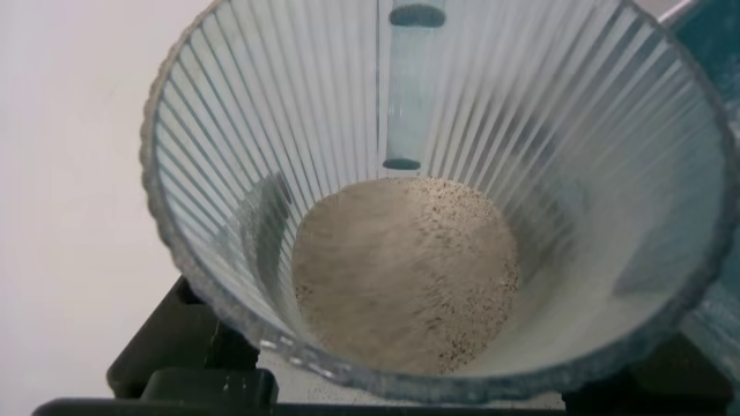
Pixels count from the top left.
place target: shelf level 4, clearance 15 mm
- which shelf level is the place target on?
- level 4
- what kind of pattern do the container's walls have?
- they have straight ribbed lines running from the rim down toward the bottom.
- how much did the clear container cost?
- can't tell from the photo
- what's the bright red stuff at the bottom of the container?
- the stuff at the bottom isn't red, it's a beige-grey color with dark specks.
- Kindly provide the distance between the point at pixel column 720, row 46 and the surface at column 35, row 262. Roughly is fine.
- Approximately 22 inches.
